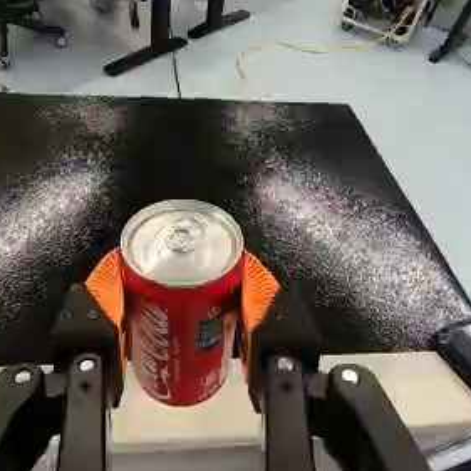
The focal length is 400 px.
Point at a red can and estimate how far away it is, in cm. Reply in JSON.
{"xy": [180, 245], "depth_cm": 17.4}
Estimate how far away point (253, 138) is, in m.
0.475
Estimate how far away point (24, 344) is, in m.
0.286
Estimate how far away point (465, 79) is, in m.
2.404
